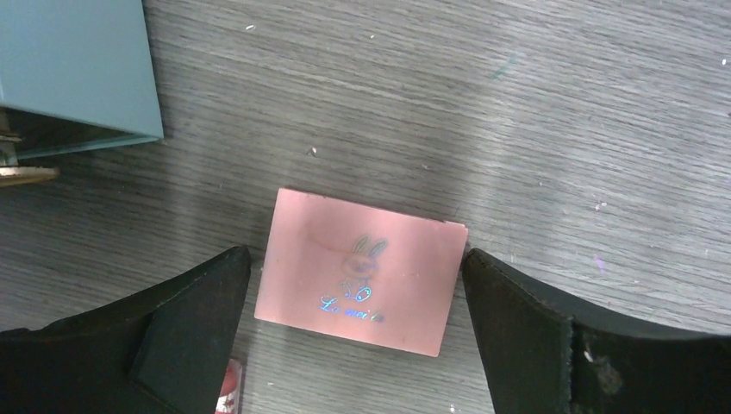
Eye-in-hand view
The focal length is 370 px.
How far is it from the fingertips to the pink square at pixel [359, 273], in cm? 0.9 centimetres.
